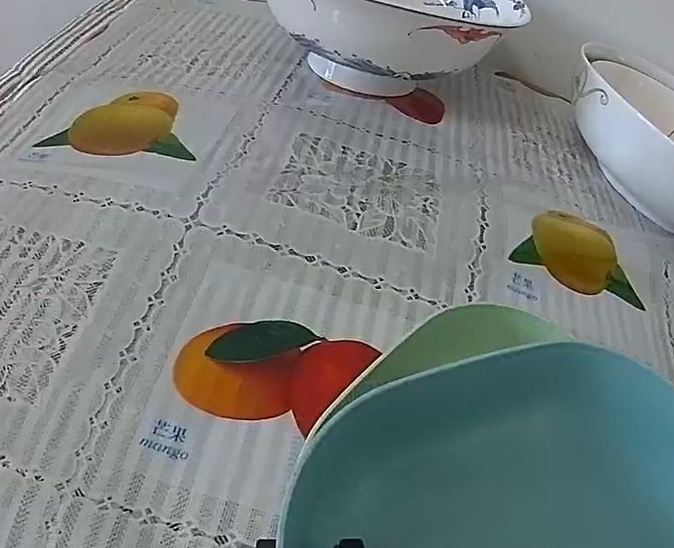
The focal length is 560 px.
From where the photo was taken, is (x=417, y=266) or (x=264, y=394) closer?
(x=264, y=394)

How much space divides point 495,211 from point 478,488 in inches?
6.99

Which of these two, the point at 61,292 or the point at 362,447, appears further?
the point at 61,292

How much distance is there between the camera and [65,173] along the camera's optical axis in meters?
0.247

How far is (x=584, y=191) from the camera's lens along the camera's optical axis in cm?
33.7

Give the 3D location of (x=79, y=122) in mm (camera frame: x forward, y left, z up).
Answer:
(277, 136, 90)

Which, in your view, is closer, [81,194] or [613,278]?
[81,194]

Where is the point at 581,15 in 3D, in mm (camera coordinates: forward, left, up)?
(408, -203, 232)

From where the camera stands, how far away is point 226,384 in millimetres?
189

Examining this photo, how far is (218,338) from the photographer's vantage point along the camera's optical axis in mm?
201

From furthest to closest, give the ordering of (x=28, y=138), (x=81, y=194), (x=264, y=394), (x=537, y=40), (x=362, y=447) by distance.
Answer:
(x=537, y=40)
(x=28, y=138)
(x=81, y=194)
(x=264, y=394)
(x=362, y=447)

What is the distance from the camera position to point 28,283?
20.0 centimetres

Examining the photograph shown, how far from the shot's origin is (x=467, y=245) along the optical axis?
26.4cm

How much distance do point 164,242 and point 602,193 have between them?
27.9cm

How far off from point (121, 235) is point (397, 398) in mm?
147

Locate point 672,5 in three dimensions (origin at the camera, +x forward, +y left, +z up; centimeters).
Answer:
(37.8, -28.2, 25.2)

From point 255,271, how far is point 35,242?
9.6cm

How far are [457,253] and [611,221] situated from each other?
13.4 centimetres

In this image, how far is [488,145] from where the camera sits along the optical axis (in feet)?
1.129

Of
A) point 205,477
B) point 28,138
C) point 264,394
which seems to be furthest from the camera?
point 28,138

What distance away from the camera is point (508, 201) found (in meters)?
0.297

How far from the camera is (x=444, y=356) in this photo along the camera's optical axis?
0.176 metres

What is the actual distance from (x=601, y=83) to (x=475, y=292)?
0.180 meters
